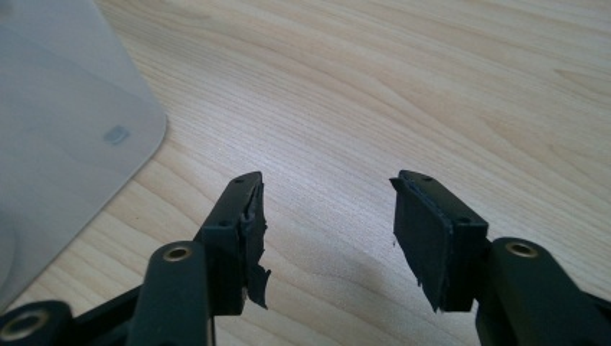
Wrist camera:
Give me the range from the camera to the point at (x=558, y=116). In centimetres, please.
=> Estimated at 16.1 cm.
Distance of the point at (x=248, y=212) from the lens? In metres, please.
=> Roughly 0.079 m.
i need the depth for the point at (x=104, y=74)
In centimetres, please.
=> 19.6 cm, roughly.
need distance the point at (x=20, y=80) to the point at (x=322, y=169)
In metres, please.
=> I'd say 0.203 m.
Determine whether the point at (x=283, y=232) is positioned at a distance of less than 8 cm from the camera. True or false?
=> False.
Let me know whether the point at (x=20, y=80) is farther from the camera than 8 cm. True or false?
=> True.
